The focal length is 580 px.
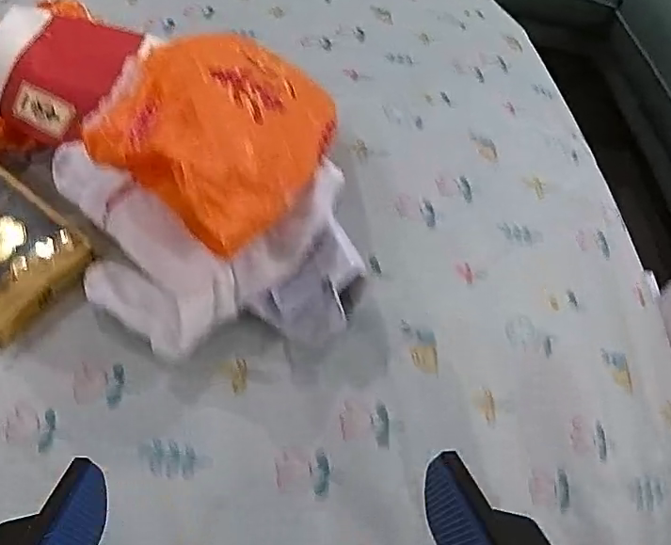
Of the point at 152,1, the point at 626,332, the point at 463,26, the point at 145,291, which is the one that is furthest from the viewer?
the point at 463,26

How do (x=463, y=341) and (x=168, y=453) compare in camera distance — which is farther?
(x=463, y=341)

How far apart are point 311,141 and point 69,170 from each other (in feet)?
0.322

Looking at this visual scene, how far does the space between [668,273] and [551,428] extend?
820 millimetres

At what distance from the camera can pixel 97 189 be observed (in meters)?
0.205

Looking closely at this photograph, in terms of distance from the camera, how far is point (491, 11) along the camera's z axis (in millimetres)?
410

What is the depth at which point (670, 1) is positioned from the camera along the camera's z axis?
0.744 metres

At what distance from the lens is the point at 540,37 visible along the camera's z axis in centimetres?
93.2

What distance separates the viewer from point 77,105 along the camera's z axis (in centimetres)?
21.5

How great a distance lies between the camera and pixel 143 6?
0.335 meters

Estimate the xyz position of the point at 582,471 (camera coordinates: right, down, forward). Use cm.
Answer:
(10.1, 7.7, 20.9)

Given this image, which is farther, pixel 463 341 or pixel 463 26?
pixel 463 26

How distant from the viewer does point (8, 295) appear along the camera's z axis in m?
0.191

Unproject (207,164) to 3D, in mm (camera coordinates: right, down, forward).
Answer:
(-37, -32, 166)

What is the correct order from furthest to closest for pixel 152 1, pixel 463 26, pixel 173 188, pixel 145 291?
pixel 463 26, pixel 152 1, pixel 145 291, pixel 173 188

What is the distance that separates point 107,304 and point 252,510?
90 mm

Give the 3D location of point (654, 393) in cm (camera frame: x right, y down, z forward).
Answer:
(14.9, 5.3, 23.5)

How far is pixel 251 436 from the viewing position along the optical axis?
193mm

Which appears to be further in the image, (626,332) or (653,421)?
(626,332)

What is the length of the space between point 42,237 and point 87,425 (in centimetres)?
7.8

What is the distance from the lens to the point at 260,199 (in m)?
0.181

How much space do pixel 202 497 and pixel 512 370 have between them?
13.2 cm

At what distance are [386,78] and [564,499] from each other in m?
0.241
